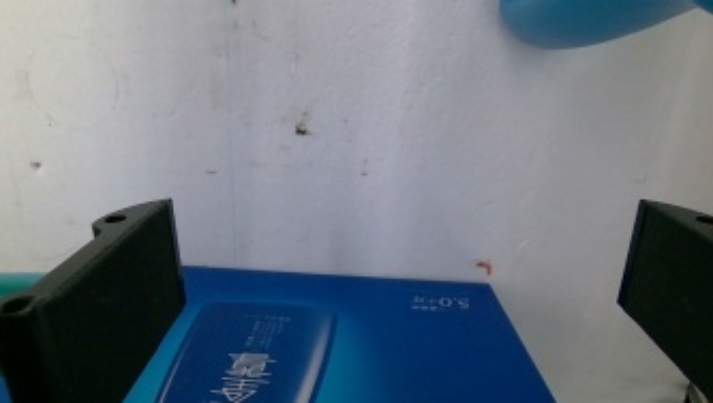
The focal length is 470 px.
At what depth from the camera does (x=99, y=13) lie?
24.6 cm

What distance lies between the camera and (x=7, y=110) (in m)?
0.259

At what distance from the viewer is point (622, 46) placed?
24.9 cm

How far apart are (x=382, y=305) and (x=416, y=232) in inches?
2.03

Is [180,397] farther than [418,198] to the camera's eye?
No

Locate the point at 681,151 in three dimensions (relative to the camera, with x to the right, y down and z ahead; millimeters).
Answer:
(187, -29, 264)

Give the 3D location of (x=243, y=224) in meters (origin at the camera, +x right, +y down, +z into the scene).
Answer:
(-0.067, 0.013, 0.276)

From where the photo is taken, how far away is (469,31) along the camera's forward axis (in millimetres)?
247

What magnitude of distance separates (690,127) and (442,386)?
0.682ft

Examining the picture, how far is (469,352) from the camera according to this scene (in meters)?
0.209

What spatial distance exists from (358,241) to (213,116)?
109mm

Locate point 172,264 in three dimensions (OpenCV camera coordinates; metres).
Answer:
(-0.039, 0.013, 0.097)

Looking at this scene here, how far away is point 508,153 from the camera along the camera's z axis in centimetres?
26.4

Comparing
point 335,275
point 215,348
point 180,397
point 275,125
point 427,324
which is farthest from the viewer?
point 335,275

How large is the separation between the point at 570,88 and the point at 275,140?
16.6 centimetres

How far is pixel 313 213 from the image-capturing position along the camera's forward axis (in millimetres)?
274

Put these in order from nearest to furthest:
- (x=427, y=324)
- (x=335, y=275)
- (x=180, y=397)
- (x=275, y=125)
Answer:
(x=180, y=397), (x=427, y=324), (x=275, y=125), (x=335, y=275)

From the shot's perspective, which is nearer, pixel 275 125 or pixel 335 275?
pixel 275 125

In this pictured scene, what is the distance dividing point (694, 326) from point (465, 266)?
0.204 metres

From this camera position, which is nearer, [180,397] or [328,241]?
[180,397]

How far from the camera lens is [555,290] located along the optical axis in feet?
0.937

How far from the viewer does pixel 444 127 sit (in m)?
0.260

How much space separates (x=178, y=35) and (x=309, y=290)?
0.508 feet
